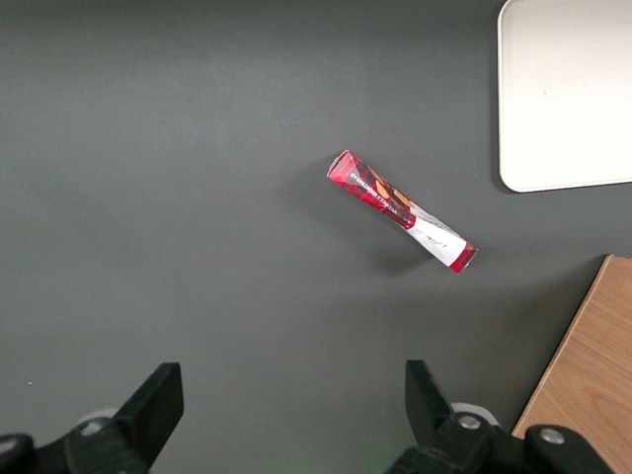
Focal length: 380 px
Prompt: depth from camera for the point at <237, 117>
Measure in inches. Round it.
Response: I'd say 22 in.

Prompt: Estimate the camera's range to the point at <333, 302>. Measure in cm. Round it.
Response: Estimated at 61 cm.

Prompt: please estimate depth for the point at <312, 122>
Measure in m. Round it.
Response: I'd say 0.55 m.

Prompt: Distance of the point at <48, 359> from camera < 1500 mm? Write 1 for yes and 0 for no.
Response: 1

